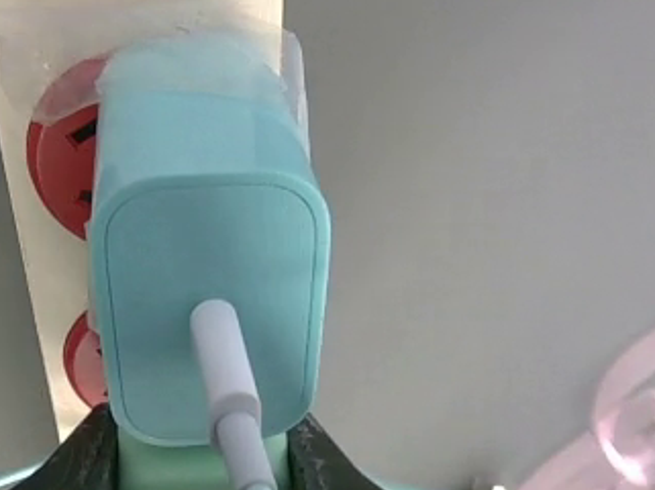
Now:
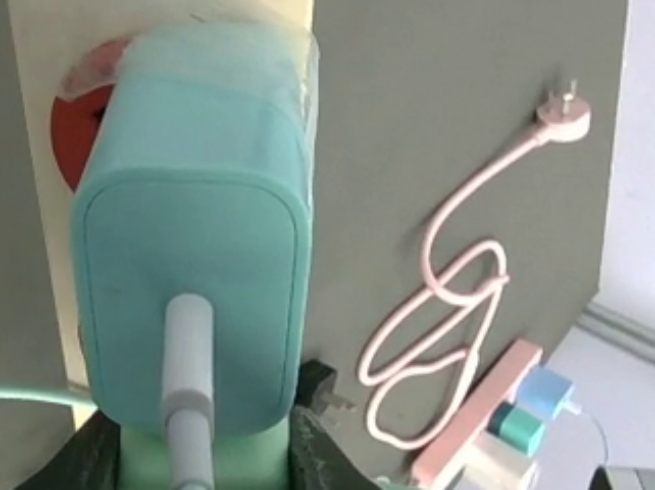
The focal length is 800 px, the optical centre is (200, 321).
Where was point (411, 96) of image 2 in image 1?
[626, 271]
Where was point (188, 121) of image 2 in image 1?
moved
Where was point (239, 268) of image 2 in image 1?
moved
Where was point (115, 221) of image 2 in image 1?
moved
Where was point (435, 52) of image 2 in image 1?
out of view
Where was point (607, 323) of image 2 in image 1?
out of view
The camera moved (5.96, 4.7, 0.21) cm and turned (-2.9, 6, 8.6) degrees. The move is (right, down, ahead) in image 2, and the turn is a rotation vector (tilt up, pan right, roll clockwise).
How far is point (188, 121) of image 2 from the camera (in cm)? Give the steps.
In image 1: it moved, so can't triangulate
Depth ≈ 9.6 cm
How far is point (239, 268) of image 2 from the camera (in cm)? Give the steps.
In image 1: it moved, so can't triangulate
Depth ≈ 9.4 cm
